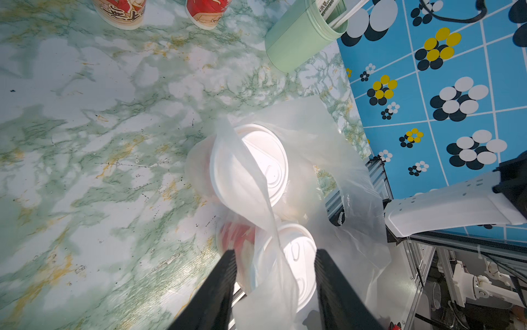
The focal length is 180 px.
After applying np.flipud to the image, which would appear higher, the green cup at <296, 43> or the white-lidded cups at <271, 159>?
the white-lidded cups
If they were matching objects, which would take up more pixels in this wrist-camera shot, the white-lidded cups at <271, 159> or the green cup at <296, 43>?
the white-lidded cups
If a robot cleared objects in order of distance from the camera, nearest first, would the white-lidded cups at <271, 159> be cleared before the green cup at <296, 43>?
yes
